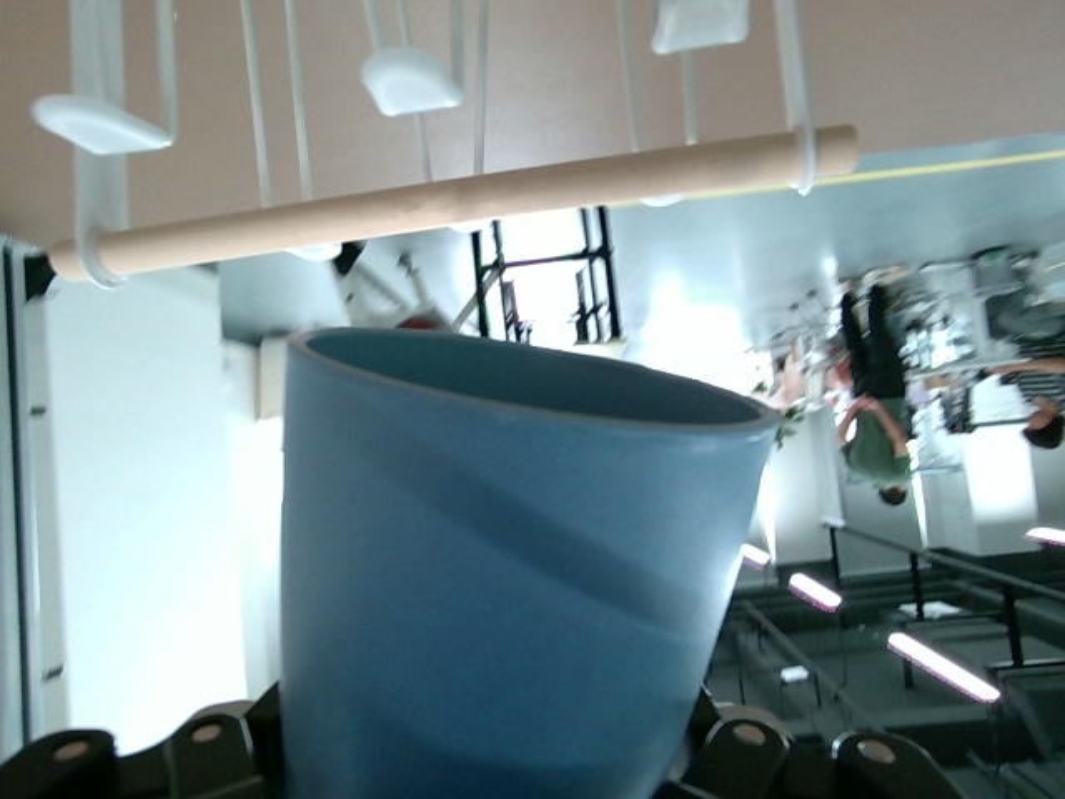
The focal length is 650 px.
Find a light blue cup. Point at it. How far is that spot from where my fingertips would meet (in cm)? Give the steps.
Where the fingertips would meet: pixel (497, 650), depth ≈ 16.4 cm
Light blue cup: pixel (516, 520), depth ≈ 7.2 cm
Ahead = object depth - fingertip depth = 7.2 - 16.4 = -9.2 cm
Right of the fingertips ≈ 0.8 cm
Down from the fingertips ≈ -5.0 cm
Straight-line distance = sqrt(ahead^2 + right^2 + down^2) = sqrt((-9.2)^2 + 0.8^2 + (-5.0)^2) = 10.5 cm
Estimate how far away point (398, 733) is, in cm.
8.2
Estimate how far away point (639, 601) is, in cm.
8.0
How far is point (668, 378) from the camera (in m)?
0.133
